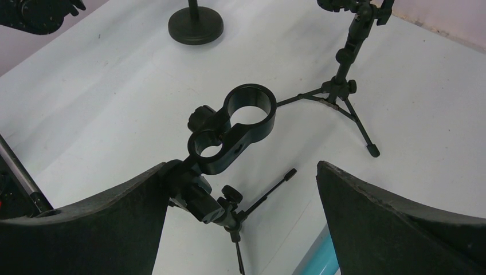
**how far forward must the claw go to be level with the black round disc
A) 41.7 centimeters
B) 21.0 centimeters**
A

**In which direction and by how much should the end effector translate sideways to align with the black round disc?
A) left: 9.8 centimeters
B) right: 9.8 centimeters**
A

